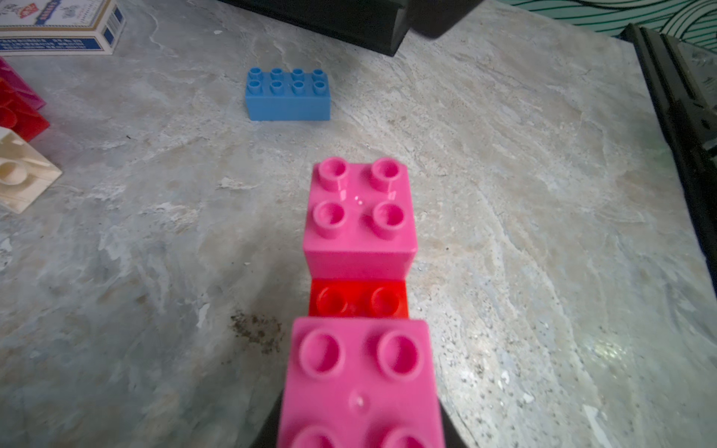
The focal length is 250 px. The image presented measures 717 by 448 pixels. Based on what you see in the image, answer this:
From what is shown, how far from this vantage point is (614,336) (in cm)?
14.1

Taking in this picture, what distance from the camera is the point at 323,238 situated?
69 millimetres

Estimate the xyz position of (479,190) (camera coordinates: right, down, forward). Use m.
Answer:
(0.093, -0.026, 0.187)

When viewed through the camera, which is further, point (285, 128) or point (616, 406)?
point (285, 128)

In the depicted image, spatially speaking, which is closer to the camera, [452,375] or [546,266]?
[452,375]

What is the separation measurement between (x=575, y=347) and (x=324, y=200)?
0.524 feet

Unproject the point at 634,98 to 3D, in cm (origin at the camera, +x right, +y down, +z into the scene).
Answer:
(31.5, -13.7, 28.2)

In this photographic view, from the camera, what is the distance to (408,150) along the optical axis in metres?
0.200

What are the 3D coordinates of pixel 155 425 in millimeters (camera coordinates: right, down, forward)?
(-84, 78, 106)

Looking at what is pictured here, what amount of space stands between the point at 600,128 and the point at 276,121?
12.11 inches

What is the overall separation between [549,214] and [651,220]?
3.42 inches

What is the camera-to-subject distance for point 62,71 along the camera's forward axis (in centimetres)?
20.7

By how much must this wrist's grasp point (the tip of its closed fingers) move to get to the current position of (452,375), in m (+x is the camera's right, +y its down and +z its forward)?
(0.049, 0.018, 0.030)

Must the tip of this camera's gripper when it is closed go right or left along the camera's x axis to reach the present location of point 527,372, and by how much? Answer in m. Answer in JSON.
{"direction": "right", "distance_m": 0.089}

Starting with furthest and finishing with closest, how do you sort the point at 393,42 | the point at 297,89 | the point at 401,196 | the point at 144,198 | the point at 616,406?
the point at 393,42
the point at 297,89
the point at 144,198
the point at 616,406
the point at 401,196

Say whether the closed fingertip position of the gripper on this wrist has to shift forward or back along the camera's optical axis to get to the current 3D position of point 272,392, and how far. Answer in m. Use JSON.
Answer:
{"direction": "forward", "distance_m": 0.020}

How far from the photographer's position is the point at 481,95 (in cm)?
25.1

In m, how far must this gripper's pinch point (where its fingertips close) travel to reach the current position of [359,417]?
0.051

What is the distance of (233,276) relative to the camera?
0.138 meters

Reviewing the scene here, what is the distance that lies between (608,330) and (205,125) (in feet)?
0.965

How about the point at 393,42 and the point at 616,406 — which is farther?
the point at 393,42

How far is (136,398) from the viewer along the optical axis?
0.360 ft

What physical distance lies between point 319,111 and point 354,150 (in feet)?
0.141

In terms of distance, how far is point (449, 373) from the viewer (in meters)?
0.125

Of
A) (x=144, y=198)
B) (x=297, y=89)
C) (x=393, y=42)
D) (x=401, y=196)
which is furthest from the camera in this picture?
(x=393, y=42)

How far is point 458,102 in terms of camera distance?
24.1 cm

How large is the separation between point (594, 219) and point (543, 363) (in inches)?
4.83
